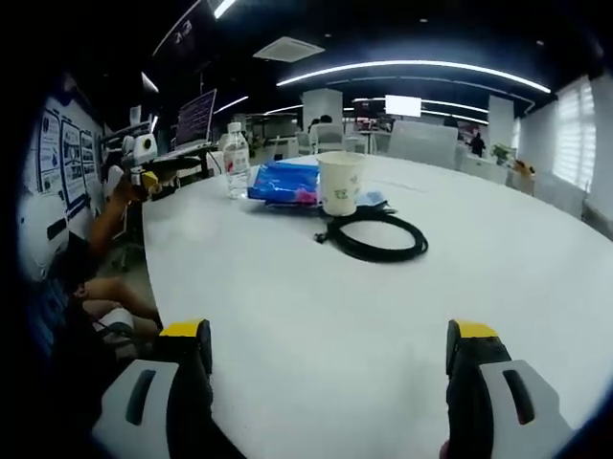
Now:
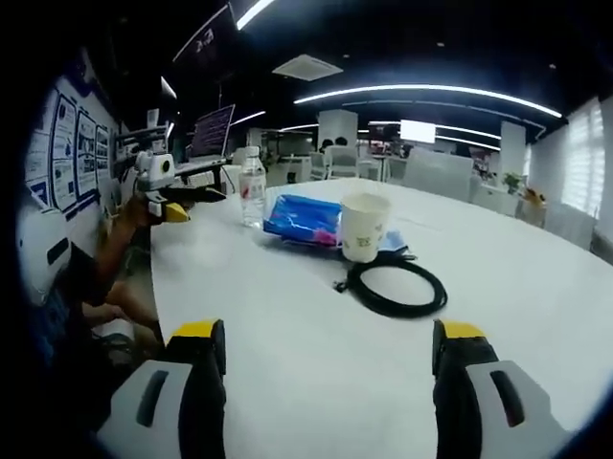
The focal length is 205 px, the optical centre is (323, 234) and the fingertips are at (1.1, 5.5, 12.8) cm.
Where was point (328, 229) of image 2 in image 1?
[308, 190]
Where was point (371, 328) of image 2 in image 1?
[352, 274]
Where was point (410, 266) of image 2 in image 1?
[391, 219]
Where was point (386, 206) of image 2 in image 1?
[360, 158]
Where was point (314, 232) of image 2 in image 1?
[295, 193]
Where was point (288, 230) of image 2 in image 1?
[271, 194]
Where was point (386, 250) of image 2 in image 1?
[366, 205]
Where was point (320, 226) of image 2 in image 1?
[301, 187]
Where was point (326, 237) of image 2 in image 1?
[306, 196]
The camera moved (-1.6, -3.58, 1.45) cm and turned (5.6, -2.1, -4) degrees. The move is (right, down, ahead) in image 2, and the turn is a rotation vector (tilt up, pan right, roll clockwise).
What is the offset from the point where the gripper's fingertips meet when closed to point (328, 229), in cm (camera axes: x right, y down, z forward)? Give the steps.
Same point in image 1: (308, 190)
Lens distortion: too large to triangulate
Estimated depth ≈ 33.4 cm
Right of the camera = (x − centre x) × depth ÷ focal length = (328 − 323) × 33.4 ÷ 205 = 0.8 cm
Down from the camera = (y − centre y) × depth ÷ focal length = (229 − 234) × 33.4 ÷ 205 = -0.8 cm
Offset = (right, down, depth) − fingertips = (0.8, -0.8, 33.4) − (1.1, 5.5, 12.8) = (-0.3, -6.3, 20.6) cm
Would the fingertips close on that exact spot? no
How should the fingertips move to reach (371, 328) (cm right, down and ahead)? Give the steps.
Same point in image 1: (352, 274)
Lens distortion: too large to triangulate
Estimated depth ≈ 19.7 cm
Right of the camera ≈ 5.1 cm
Down from the camera ≈ 10.1 cm
Offset = (right, down, depth) − fingertips = (5.1, 10.1, 19.7) − (1.1, 5.5, 12.8) = (4.0, 4.6, 6.9) cm
Would the fingertips close on that exact spot? no
